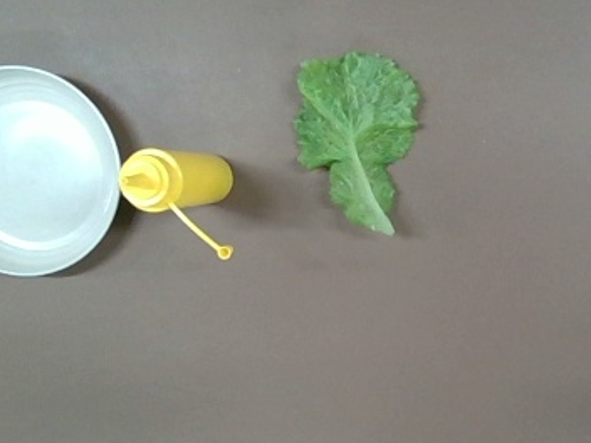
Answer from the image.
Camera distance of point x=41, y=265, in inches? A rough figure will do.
26

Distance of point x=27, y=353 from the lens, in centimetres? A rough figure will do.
70

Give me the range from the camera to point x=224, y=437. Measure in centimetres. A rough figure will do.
67

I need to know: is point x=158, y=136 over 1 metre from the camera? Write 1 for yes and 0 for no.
0

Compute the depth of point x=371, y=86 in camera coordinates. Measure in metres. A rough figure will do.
0.60

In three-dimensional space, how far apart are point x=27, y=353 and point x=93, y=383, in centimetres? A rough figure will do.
7

